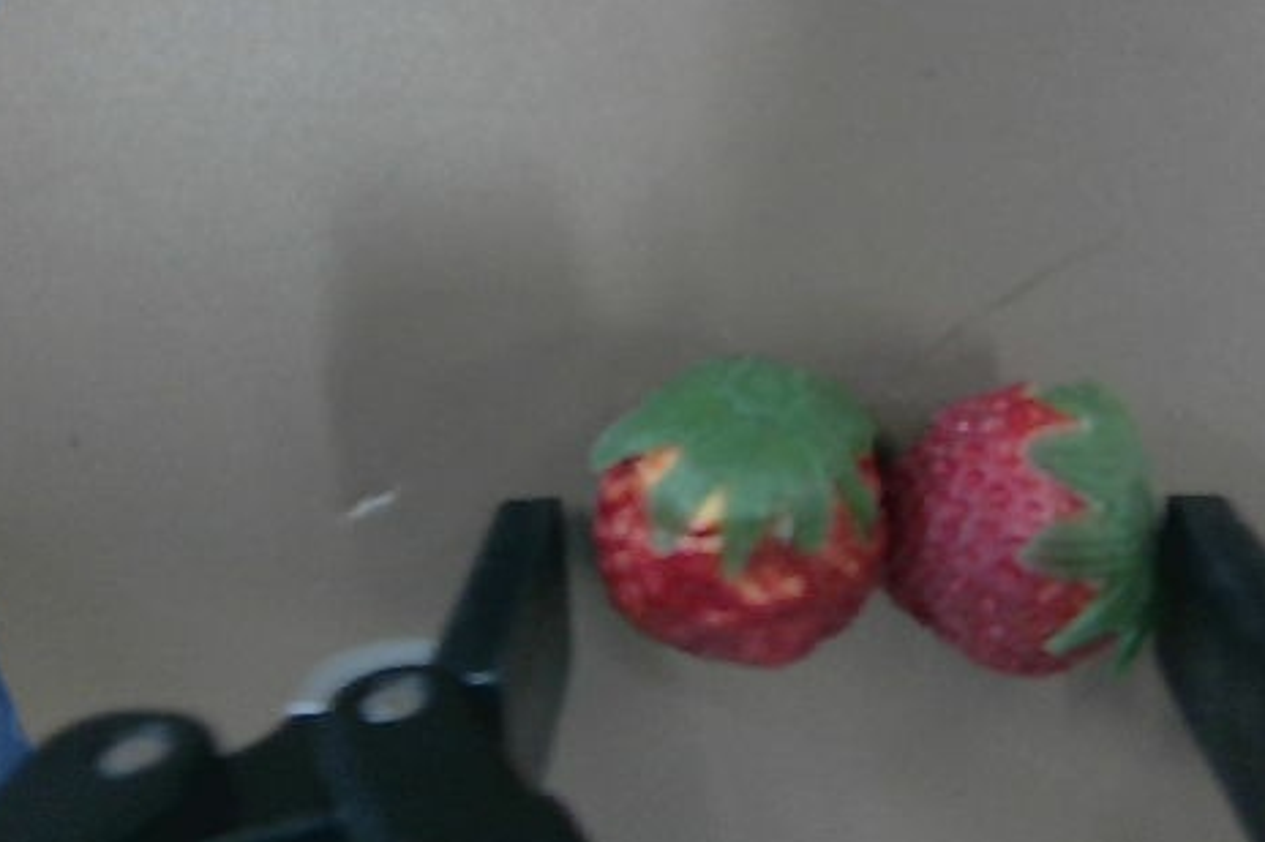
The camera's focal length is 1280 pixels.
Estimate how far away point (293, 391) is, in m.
0.14
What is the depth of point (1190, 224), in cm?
14.9
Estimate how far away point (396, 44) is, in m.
0.13
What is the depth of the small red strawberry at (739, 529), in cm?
13.1
